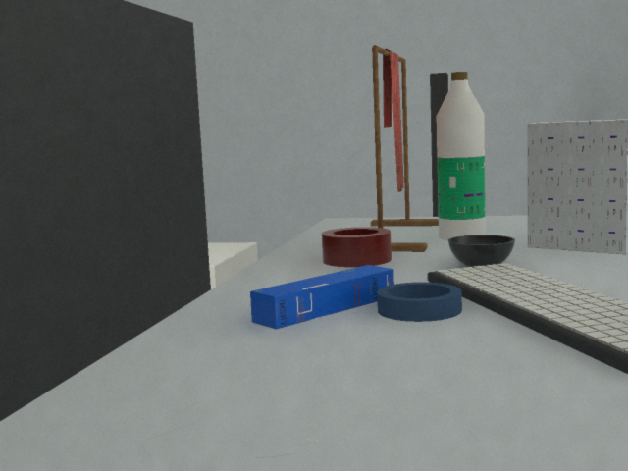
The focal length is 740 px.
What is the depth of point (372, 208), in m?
4.268
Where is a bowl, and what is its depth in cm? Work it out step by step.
Location: (481, 252)
Endpoints: (451, 250), (511, 250)
Size in pixels = 511 - 451 = 60 px
Real size ~ 8.8 cm
Distance from the camera = focal length * real size / size in pixels = 740 * 8.8 / 60 = 108.5 cm
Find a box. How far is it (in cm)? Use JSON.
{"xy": [318, 295], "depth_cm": 87.8}
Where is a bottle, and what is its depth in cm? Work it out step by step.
Location: (460, 162)
Endpoints: (437, 156), (484, 155)
Size in pixels = sqrt((484 - 437)**2 + (156 - 155)**2) = 47 px
Real size ~ 8.6 cm
Distance from the camera = focal length * real size / size in pixels = 740 * 8.6 / 47 = 135.4 cm
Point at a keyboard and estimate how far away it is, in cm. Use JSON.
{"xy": [548, 308], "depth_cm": 81.5}
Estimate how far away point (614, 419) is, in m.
0.554
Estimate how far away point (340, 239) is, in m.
1.180
